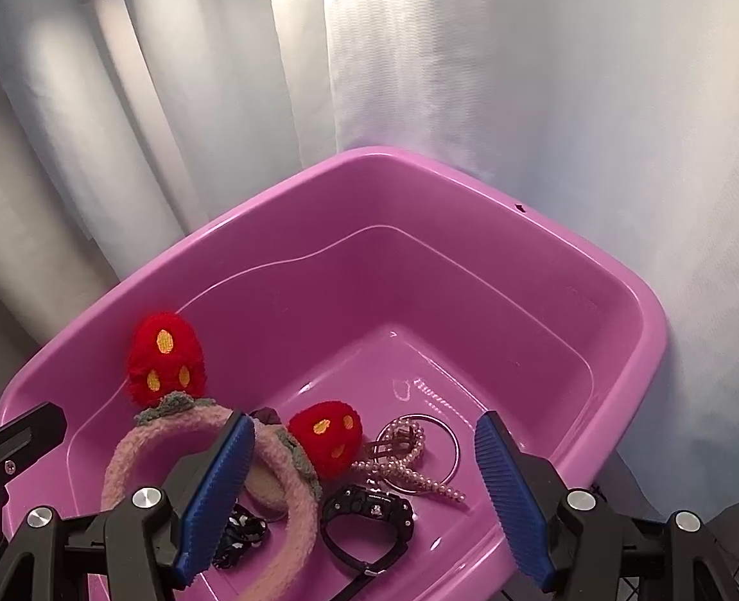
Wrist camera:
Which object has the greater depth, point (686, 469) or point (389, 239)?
point (389, 239)
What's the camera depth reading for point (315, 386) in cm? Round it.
36 centimeters
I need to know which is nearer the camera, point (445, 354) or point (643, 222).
point (643, 222)
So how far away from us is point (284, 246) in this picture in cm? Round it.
28 centimeters
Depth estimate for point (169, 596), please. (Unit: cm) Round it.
5 centimeters
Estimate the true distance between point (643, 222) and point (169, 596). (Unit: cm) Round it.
27 centimeters
